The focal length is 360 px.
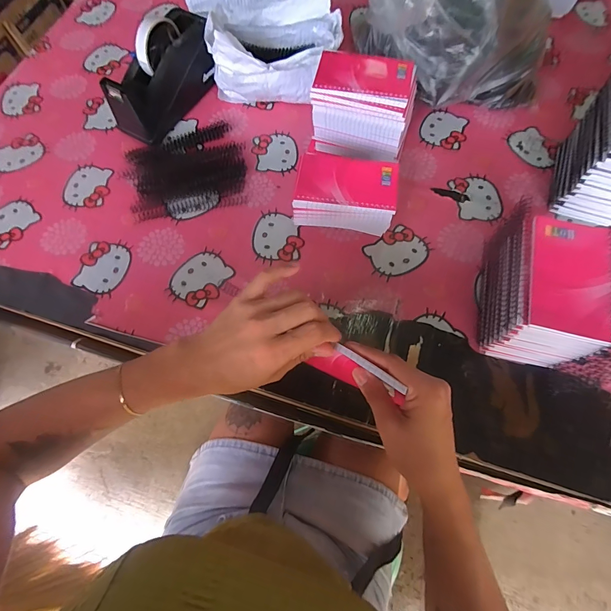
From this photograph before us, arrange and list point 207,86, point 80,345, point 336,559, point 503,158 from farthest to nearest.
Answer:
point 207,86 > point 503,158 > point 80,345 > point 336,559

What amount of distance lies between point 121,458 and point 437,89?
4.633 feet

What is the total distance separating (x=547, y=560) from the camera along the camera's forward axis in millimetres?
1122

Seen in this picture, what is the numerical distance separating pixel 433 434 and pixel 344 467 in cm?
32.0

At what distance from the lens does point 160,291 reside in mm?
493

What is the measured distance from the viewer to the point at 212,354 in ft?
1.013

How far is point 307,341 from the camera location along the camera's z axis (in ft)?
0.967

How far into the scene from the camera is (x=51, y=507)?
3.897 ft

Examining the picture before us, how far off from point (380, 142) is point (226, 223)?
256 millimetres

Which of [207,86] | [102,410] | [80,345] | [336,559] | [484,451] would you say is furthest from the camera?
[207,86]

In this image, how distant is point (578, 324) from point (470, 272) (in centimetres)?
16.9

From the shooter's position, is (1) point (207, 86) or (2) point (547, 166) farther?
(1) point (207, 86)

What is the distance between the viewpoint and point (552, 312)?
348 mm

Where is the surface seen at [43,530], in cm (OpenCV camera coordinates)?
(-84.3, 72.4, 114.9)

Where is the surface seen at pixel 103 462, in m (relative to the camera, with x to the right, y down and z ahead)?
(-0.713, 0.553, 1.260)

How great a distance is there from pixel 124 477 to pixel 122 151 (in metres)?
1.121

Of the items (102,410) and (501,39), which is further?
(501,39)

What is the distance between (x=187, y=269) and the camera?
0.507 meters

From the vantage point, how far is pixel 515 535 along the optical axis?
114.0cm

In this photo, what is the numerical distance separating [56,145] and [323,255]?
0.502 m

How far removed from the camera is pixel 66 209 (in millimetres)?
552

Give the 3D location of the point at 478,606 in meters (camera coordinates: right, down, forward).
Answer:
(0.146, 0.254, 0.302)

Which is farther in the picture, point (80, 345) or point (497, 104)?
point (497, 104)
